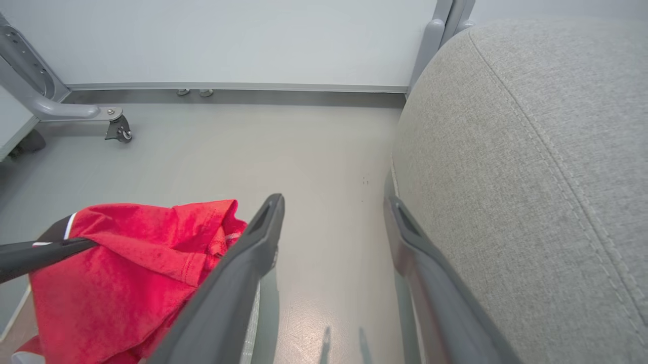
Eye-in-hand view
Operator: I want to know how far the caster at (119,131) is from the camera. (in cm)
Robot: approx. 58.5 centimeters
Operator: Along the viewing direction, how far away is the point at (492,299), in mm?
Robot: approx. 169 millimeters
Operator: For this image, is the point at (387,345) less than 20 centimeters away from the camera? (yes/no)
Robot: no
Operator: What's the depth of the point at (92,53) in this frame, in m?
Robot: approx. 0.572 meters
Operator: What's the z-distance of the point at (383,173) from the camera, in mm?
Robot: approx. 563 millimeters
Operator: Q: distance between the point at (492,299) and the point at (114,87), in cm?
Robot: approx. 90.0 centimeters
